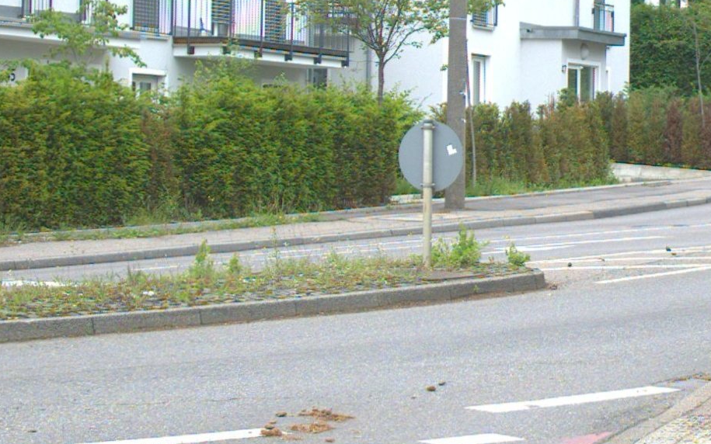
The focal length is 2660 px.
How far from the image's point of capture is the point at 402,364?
16.2 metres

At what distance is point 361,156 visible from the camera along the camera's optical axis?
129 feet

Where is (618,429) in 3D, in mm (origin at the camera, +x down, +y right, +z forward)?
(1026, 1305, 13188)

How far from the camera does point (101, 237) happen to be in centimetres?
3322

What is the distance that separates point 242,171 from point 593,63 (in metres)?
27.7

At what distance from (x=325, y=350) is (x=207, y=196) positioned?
63.4 ft

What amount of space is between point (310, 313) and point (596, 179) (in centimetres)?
3030

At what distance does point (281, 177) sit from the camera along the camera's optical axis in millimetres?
37343

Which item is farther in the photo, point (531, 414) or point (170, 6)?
point (170, 6)

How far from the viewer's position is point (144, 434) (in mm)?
12740

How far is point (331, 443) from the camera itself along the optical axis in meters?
12.5

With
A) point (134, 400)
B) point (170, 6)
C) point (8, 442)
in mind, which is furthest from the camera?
point (170, 6)

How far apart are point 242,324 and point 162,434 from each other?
5.94 meters

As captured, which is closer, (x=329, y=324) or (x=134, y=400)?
(x=134, y=400)

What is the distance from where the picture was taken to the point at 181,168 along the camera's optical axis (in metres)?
35.6

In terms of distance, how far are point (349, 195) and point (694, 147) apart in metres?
19.1

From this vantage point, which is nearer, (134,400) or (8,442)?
(8,442)

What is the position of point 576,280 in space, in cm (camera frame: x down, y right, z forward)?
(52, 196, 2362)

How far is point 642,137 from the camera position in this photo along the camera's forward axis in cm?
5732

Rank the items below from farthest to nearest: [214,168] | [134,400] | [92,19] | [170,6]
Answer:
[170,6] → [92,19] → [214,168] → [134,400]

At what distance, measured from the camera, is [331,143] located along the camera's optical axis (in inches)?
1517

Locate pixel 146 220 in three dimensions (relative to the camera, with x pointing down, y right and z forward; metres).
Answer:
(-0.01, -2.73, 34.97)

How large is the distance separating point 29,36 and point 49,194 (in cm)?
1038
